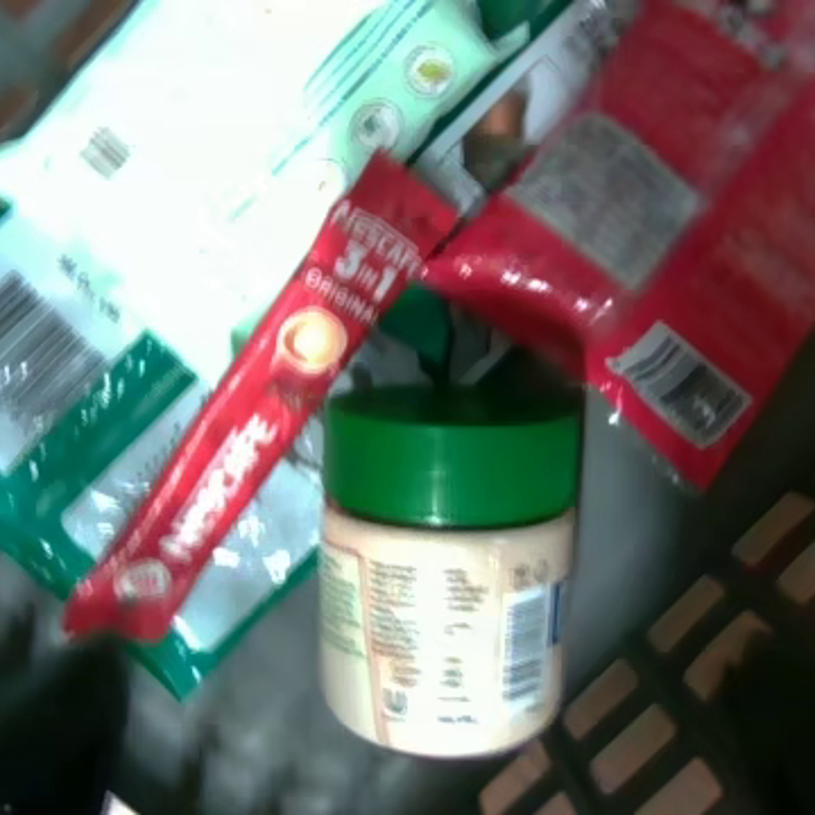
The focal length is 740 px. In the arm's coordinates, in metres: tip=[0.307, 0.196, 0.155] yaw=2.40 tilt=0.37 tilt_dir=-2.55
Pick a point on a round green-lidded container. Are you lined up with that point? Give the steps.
Round green-lidded container: pixel (453, 460)
Going straight down, the gripper lands at: (388, 526)
Offset right in the picture ≈ 0.013 m
Offset up in the picture ≈ 0.015 m
Picture right, in the arm's axes = (cos(yaw), sin(yaw)) = (cos(2.40), sin(2.40)) = (-0.737, 0.675)
Picture up, in the arm's axes = (-sin(yaw), cos(yaw)) = (-0.675, -0.737)
Move = offset right × picture right + offset up × picture up = 0.013 × (-0.737, 0.675) + 0.015 × (-0.675, -0.737) = (-0.020, -0.002) m
Target = tip + move = (0.307, 0.196) + (-0.020, -0.002) = (0.287, 0.194) m
Length of the move = √((-0.020)² + (-0.002)²) = 0.02010 m
Lined up (within 0.02 m)? 0.02010 ≥ 0.02, so no
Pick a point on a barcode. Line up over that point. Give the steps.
Barcode: pixel (684, 388)
Going straight down, the gripper lands at: (388, 526)
Offset right in the picture ≈ 0.086 m
Offset up in the picture ≈ 0.027 m
Picture right, in the arm's axes = (cos(yaw), sin(yaw)) = (cos(2.40), sin(2.40)) = (-0.737, 0.675)
Picture up, in the arm's axes = (-sin(yaw), cos(yaw)) = (-0.675, -0.737)
Move = offset right × picture right + offset up × picture up = 0.086 × (-0.737, 0.675) + 0.027 × (-0.675, -0.737) = (-0.082, 0.038) m
Target = tip + move = (0.307, 0.196) + (-0.082, 0.038) = (0.225, 0.234) m
Length of the move = √((-0.082)² + 0.038²) = 0.090 m
Lined up already (within 0.02 m)? 0.090 ≥ 0.02, so no
